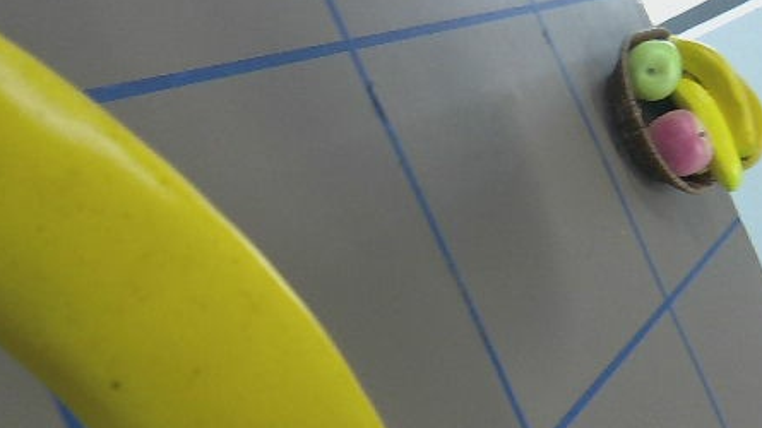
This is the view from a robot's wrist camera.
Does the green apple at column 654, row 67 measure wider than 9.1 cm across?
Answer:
no
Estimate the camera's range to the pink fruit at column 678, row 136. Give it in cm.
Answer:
101 cm
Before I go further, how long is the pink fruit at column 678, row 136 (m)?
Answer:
0.09 m
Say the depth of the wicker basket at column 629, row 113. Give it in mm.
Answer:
1013 mm
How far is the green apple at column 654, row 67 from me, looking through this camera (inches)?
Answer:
41 in
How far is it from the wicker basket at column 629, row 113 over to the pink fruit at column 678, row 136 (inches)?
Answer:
3 in
